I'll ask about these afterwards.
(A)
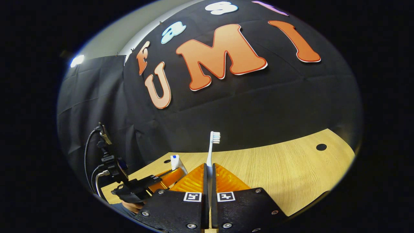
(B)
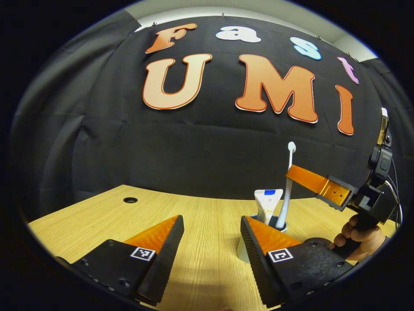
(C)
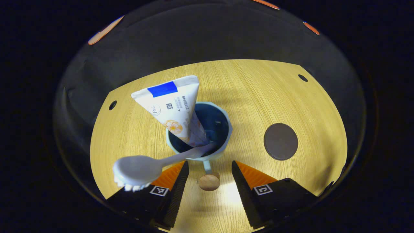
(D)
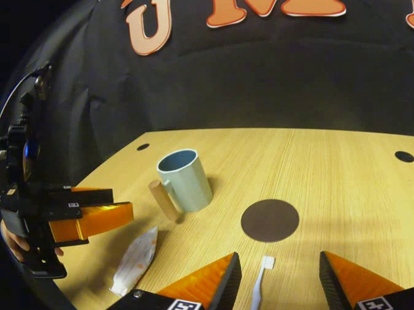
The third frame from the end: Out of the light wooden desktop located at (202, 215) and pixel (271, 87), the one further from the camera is pixel (271, 87).
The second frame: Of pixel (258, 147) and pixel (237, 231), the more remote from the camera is pixel (258, 147).
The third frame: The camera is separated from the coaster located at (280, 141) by 7.9 inches.
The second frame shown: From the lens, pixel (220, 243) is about 11.7 inches away.
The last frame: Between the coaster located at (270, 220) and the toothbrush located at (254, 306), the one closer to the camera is the toothbrush.
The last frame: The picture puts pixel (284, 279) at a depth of 7.1 inches.
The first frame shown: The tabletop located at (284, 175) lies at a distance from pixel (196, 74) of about 21.6 inches.
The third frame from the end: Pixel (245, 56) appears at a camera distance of 20.8 inches.
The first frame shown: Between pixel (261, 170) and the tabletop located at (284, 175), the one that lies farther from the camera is pixel (261, 170).
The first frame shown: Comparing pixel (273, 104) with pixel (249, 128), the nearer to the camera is pixel (273, 104).
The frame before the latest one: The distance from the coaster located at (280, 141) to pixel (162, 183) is 10.1 inches.
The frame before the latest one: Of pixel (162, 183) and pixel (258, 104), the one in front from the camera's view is pixel (162, 183).
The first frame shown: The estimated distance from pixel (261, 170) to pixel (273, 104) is 10.8 inches.
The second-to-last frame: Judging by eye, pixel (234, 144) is 8.5 inches from the camera.
